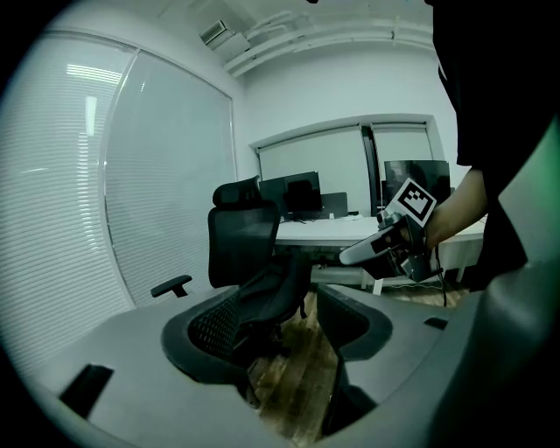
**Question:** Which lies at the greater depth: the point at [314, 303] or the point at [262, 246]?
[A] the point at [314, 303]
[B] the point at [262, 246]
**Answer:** [A]

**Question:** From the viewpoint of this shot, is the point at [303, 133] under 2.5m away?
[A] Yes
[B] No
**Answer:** [A]

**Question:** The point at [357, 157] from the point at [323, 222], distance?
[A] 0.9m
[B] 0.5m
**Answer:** [A]

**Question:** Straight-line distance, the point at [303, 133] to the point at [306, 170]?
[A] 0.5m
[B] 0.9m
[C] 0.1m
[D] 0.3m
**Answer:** [A]

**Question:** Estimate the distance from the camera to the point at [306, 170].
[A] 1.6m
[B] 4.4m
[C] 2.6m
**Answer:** [A]

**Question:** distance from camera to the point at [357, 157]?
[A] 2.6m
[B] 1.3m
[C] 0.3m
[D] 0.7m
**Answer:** [B]

